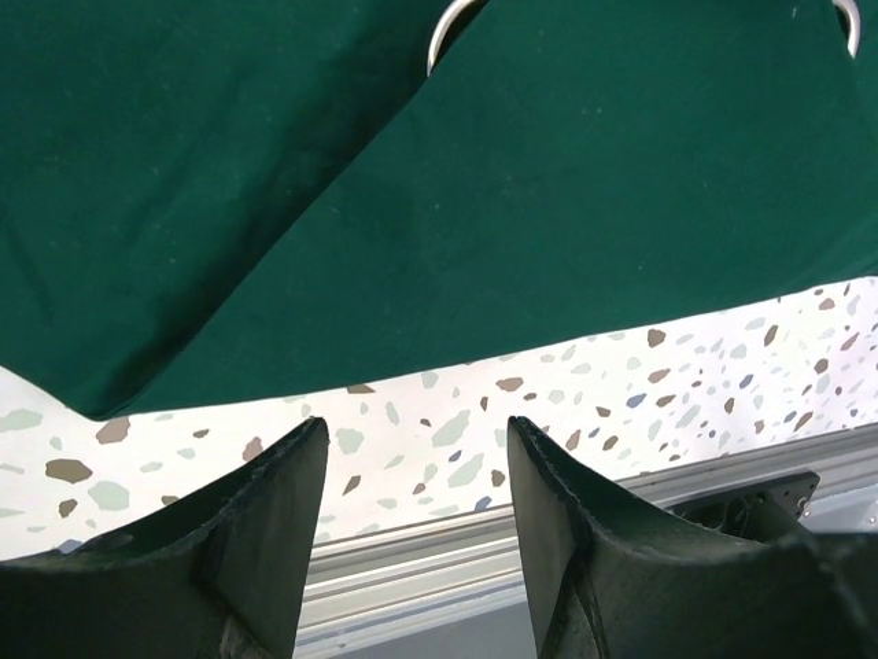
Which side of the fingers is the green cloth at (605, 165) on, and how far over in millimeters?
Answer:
right 91
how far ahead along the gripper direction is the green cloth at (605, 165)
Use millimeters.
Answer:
168
